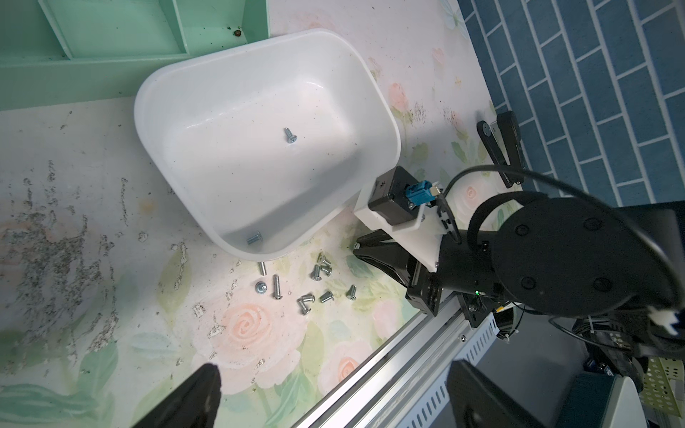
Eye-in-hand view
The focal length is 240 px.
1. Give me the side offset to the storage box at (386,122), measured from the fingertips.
Seen from the wrist camera, the storage box at (386,122) is offset from the fingertips by 61 millimetres to the right.
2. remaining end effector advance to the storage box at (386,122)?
The approach-axis offset between the TCP and the storage box at (386,122) is 248 millimetres.
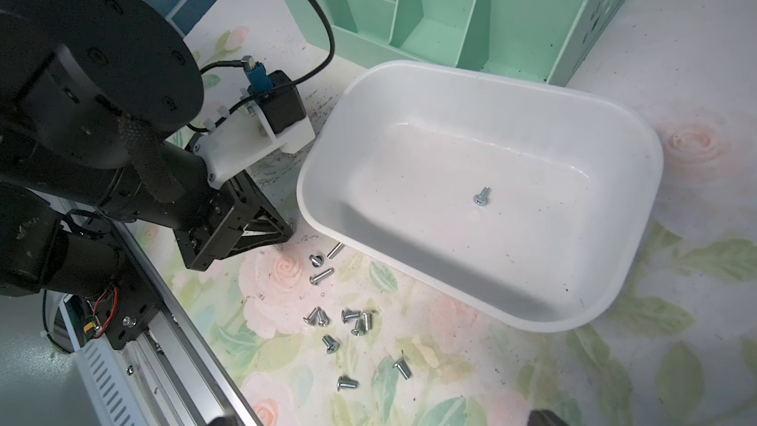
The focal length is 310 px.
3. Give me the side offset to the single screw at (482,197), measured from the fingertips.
Seen from the wrist camera, the single screw at (482,197) is offset from the fingertips by 98 millimetres to the right.
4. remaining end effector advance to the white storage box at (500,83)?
The approach-axis offset between the TCP and the white storage box at (500,83) is 209 millimetres.
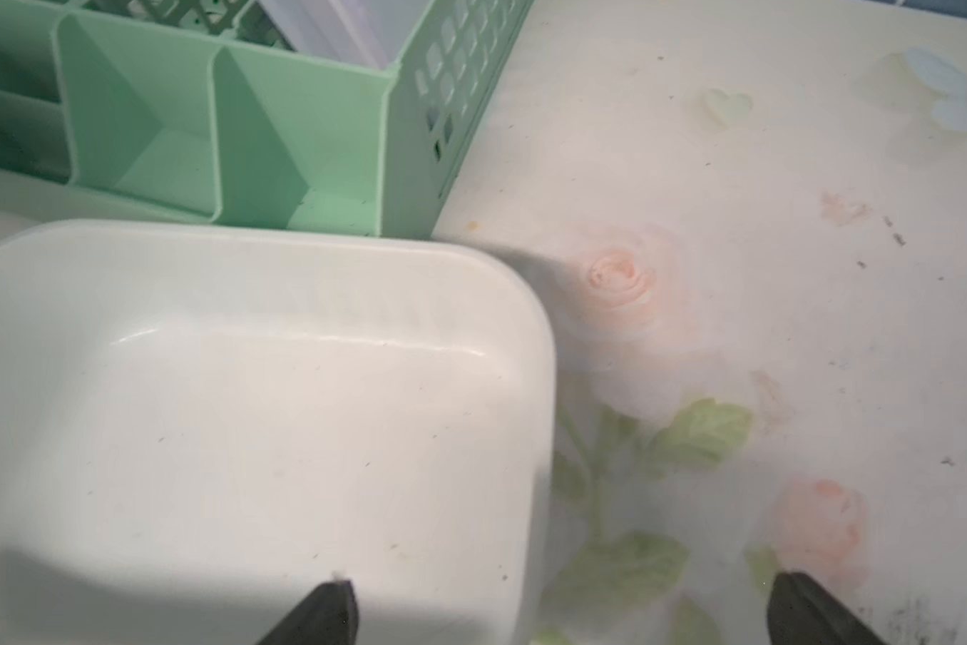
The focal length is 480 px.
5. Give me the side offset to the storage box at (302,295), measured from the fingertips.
Seen from the wrist camera, the storage box at (302,295) is offset from the fingertips by 120 millimetres to the left.
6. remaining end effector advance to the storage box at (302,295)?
The approach-axis offset between the TCP and the storage box at (302,295) is 149 millimetres.
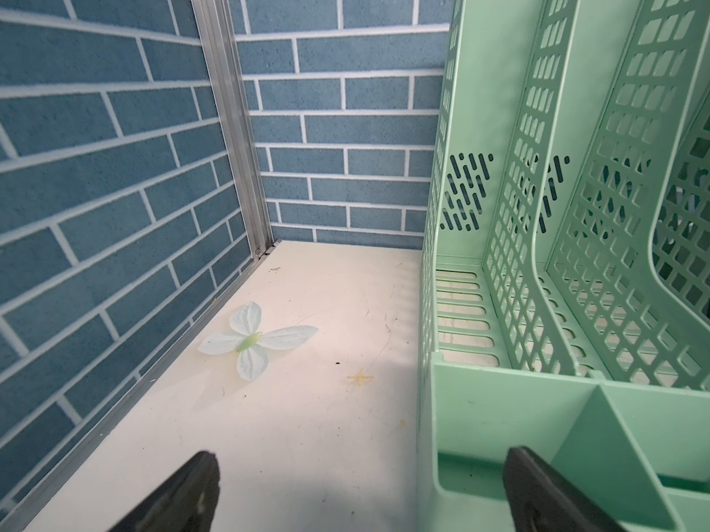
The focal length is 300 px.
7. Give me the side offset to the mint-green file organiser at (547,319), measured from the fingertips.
Seen from the wrist camera, the mint-green file organiser at (547,319) is offset from the fingertips by 119 millimetres to the right.
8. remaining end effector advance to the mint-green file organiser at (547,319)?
The approach-axis offset between the TCP and the mint-green file organiser at (547,319) is 100 millimetres.
